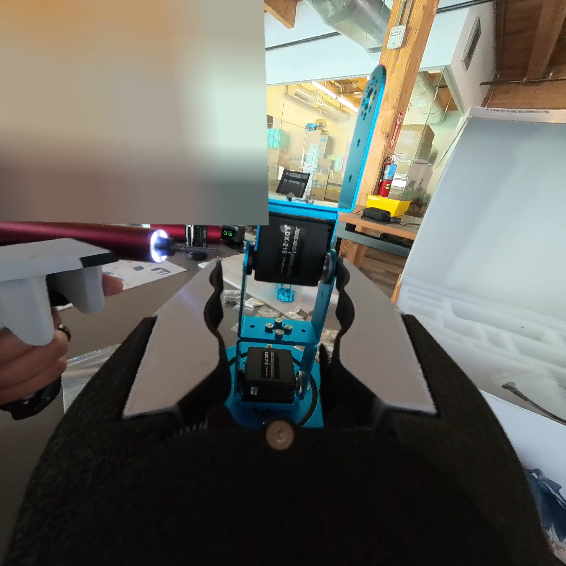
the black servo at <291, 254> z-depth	0.14 meters
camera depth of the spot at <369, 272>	2.92 meters
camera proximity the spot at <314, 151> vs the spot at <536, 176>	the spot at <536, 176>
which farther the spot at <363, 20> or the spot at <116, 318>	the spot at <363, 20>
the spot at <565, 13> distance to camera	2.96 meters
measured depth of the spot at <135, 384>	0.07 meters
